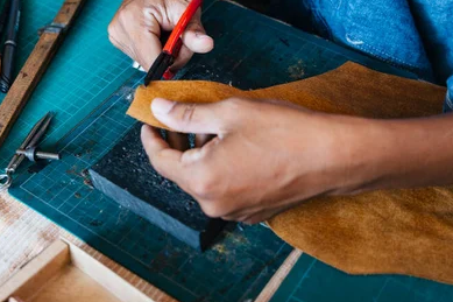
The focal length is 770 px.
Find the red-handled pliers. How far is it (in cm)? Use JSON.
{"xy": [172, 46], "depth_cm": 78.5}
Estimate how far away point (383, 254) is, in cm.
69.8
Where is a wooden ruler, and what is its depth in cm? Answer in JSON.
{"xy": [43, 54], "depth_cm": 89.6}
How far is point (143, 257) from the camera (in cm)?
72.2
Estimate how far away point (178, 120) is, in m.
0.68
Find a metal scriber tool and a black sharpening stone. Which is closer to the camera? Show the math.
Metal scriber tool: at (26, 153), depth ≈ 79.7 cm
Black sharpening stone: at (151, 192), depth ≈ 72.0 cm
Compare the depths: 72.0 < 79.7
Closer: black sharpening stone
